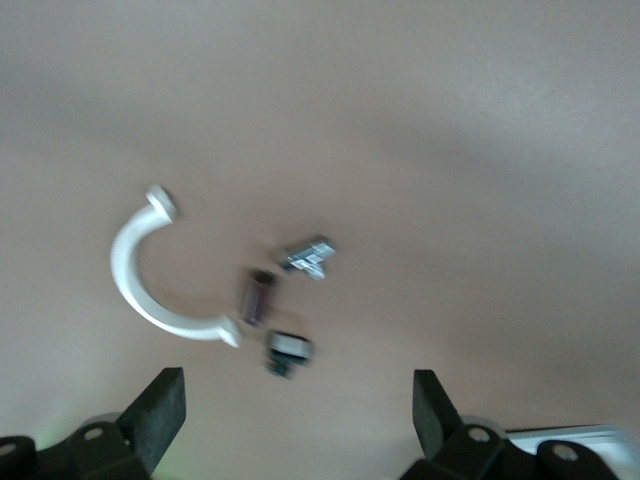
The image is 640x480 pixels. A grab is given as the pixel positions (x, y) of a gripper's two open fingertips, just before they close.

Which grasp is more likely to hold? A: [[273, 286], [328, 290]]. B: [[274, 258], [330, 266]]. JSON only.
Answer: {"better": "B", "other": "misses"}

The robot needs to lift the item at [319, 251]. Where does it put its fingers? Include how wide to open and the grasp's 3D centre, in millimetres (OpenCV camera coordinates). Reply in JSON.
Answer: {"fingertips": [[272, 255], [337, 256]], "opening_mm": 74, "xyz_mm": [-21, 13, 438]}

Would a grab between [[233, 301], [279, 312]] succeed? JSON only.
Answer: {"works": true}

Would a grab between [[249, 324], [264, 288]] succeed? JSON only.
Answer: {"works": false, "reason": "finger_hits_object"}

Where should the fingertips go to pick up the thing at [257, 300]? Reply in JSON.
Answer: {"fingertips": [[239, 290], [279, 300]]}

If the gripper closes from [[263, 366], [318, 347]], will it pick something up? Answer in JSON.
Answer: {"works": true}

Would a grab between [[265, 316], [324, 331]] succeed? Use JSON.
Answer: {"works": false, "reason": "misses"}

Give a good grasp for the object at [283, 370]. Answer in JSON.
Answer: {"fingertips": [[260, 352], [317, 354]]}

